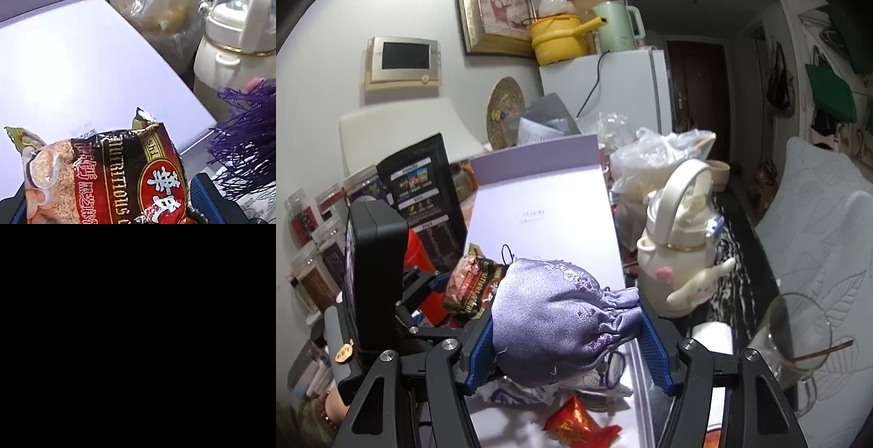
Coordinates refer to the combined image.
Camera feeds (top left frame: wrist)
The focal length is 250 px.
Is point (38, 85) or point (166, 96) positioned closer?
point (38, 85)

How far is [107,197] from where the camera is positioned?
86 mm

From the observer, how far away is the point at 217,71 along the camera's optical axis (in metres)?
0.230

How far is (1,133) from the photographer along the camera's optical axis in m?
0.176

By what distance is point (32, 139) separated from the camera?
10.3 centimetres

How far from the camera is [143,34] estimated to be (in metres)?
0.320

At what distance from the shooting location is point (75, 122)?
0.196 meters

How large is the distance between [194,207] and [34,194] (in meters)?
0.064

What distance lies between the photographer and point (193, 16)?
1.093ft

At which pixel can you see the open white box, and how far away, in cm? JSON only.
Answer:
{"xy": [52, 78], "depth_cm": 21.2}

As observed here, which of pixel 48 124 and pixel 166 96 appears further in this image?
pixel 166 96

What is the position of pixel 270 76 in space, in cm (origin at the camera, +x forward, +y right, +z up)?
(21.9, 13.1, 3.5)

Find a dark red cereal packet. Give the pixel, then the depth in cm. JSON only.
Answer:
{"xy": [105, 199], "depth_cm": 8.5}

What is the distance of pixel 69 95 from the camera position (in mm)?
207

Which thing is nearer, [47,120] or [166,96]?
[47,120]

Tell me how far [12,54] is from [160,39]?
0.195 meters

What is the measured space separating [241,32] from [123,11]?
0.149 metres

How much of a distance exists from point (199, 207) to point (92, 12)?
0.798 ft

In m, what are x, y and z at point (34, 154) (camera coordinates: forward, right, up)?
(0.088, -0.039, -0.016)
